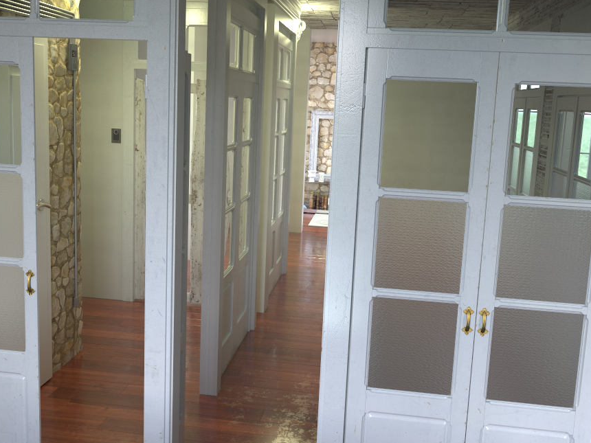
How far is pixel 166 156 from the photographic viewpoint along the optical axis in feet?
8.52

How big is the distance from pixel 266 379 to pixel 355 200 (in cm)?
225

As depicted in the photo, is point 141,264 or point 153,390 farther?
point 141,264

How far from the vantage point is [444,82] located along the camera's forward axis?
7.89 feet

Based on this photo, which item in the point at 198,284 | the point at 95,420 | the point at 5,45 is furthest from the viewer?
the point at 198,284

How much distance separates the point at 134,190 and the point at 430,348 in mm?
3768

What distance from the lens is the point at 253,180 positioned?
498cm

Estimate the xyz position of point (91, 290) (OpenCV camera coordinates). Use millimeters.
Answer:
(-1964, 657, 5901)

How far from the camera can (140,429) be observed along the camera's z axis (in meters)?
3.66

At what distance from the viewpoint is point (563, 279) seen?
8.17 ft

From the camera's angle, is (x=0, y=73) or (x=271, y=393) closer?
(x=0, y=73)

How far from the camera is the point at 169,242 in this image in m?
2.68

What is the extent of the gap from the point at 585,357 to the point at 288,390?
2186 mm

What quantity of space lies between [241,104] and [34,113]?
6.24 feet

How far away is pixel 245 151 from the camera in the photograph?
5.41m

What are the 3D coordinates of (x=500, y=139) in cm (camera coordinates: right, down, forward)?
(82, -33, 240)

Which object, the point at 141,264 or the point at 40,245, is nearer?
the point at 40,245

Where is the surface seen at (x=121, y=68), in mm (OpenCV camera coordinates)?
(-1570, -1386, 5447)

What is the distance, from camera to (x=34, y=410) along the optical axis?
2.93 m

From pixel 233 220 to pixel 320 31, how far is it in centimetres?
544

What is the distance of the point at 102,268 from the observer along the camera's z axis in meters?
5.84

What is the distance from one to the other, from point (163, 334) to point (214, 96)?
5.28 feet

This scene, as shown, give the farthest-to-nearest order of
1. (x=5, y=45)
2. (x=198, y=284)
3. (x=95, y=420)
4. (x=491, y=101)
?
1. (x=198, y=284)
2. (x=95, y=420)
3. (x=5, y=45)
4. (x=491, y=101)
